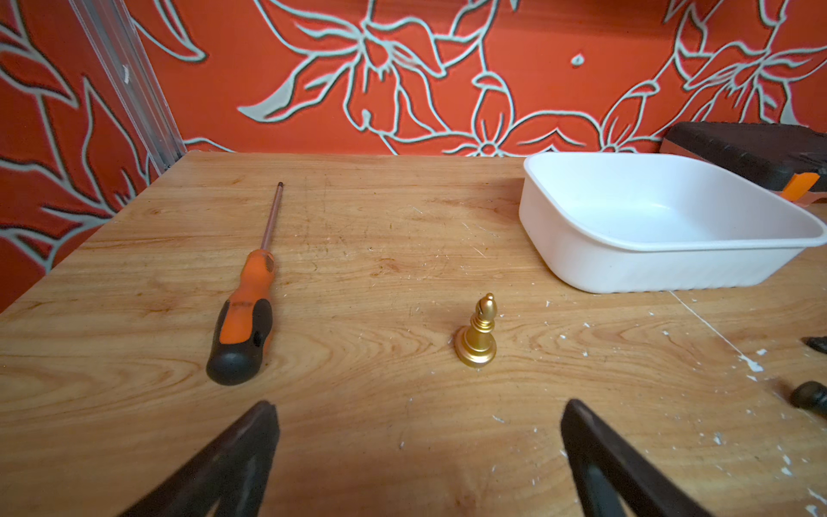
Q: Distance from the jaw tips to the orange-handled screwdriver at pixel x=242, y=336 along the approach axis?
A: That'd be 2.8 inches.
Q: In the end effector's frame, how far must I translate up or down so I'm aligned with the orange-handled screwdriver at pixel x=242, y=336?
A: The gripper should go 1.4 inches down.
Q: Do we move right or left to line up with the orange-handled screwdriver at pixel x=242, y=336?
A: Left, judging by the image.
